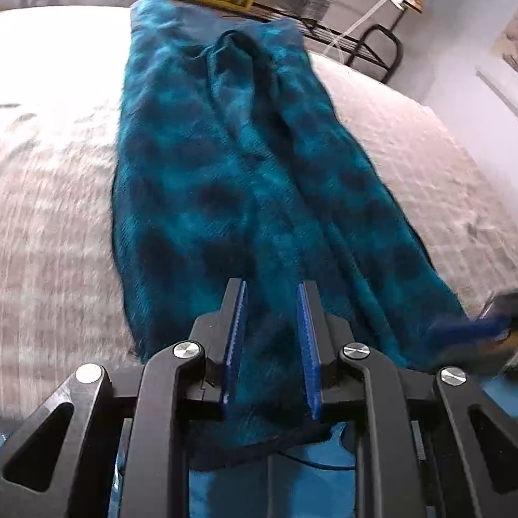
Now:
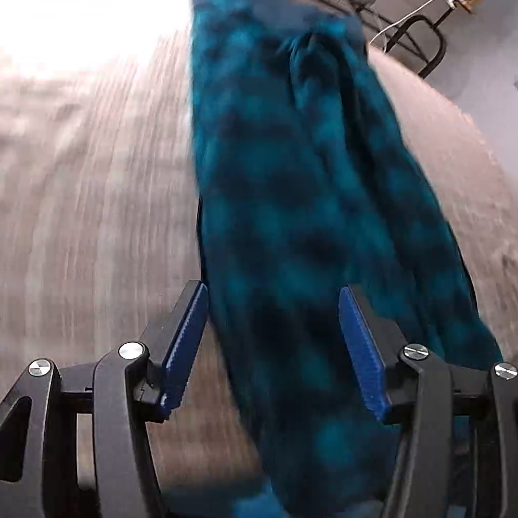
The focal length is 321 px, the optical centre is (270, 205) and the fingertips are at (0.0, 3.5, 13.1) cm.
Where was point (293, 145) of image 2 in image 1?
[201, 121]
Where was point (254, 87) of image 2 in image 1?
[171, 84]
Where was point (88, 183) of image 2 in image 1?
[33, 166]
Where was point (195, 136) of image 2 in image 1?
[121, 127]
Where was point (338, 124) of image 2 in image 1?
[247, 101]
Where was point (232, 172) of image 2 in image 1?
[140, 143]
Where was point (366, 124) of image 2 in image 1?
[282, 101]
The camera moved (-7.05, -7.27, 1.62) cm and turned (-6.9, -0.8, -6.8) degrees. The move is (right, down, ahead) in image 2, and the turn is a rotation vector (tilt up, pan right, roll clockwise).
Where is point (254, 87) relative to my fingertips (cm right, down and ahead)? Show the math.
Match in image 1: (171, 84)
Lens distortion: too large to triangulate
Estimated depth ≈ 28.5 cm
Right of the camera ≈ -1.5 cm
Down from the camera ≈ -11.0 cm
Offset = (right, down, depth) - fingertips = (-1.5, -11.0, 28.5) - (0.0, 3.5, 13.1) = (-1.5, -14.5, 15.4) cm
Between the fingers? no
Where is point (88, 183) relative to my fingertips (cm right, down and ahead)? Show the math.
Match in image 1: (33, 166)
Lens distortion: too large to triangulate
Estimated depth ≈ 21.4 cm
Right of the camera ≈ -13.7 cm
Down from the camera ≈ -1.6 cm
Offset = (right, down, depth) - fingertips = (-13.7, -1.6, 21.4) - (0.0, 3.5, 13.1) = (-13.7, -5.1, 8.3) cm
Between the fingers? no
